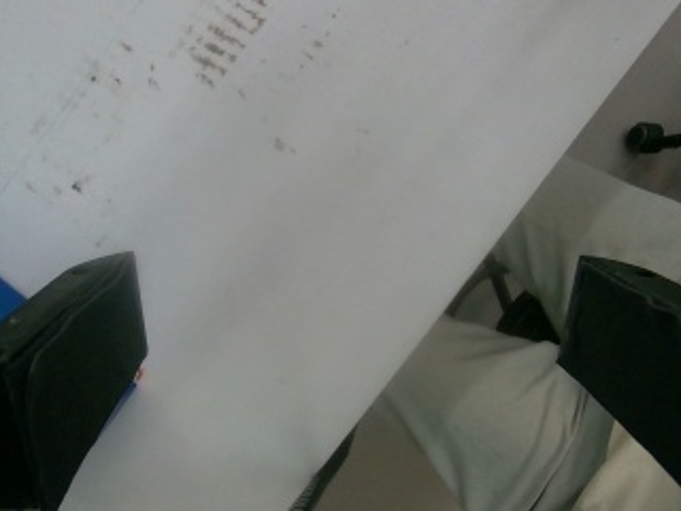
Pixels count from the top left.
Question: How far back from the lens is the spot at pixel (613, 482) in centimetres? Number only.
Answer: 41.2

Question: If I'm looking through this camera, how far away is the spot at pixel (52, 158) in centimetres? Number only.
Answer: 30.4

Question: From the camera, how far is the spot at pixel (147, 169) in centimetres? Number only.
Answer: 31.0

Question: Work out how far the spot at pixel (50, 20) is from the spot at pixel (52, 158). Measure in centimetres. Number only.
Answer: 9.6

Question: What's the camera depth reading for the spot at pixel (605, 94) in centimetres? Number only.
Answer: 33.7

